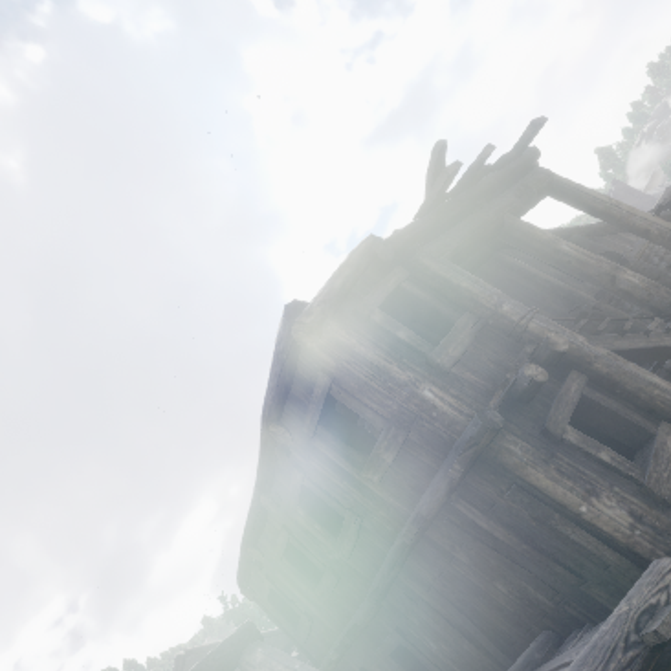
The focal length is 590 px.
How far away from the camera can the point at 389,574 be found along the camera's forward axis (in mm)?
9043

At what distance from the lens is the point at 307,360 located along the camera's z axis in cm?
810

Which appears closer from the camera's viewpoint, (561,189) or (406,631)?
(406,631)

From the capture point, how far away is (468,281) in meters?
8.65

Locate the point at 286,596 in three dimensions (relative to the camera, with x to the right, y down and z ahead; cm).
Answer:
(-106, 577, 1231)

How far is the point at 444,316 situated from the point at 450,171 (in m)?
2.13

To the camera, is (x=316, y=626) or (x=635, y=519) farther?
(x=316, y=626)

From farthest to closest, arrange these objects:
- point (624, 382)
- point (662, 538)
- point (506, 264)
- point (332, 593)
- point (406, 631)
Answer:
point (506, 264), point (332, 593), point (406, 631), point (624, 382), point (662, 538)

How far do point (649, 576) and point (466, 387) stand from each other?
2.88 metres

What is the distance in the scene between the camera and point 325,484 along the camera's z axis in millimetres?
9274

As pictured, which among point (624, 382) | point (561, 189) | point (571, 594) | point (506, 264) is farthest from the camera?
point (506, 264)

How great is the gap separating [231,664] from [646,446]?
20.8ft

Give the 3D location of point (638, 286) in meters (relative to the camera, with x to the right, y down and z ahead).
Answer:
(4.71, -0.70, 9.50)

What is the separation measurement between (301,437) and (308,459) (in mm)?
433

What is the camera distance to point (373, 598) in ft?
30.4

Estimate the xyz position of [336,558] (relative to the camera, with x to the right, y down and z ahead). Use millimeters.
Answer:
(17, 4008, 10125)

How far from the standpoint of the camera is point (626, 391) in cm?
774

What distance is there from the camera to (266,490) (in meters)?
10.6

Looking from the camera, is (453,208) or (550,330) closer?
(550,330)

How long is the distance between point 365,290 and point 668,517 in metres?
4.61

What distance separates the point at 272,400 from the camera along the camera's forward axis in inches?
352

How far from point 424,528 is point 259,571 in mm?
5779

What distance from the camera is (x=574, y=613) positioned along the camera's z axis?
7072 mm
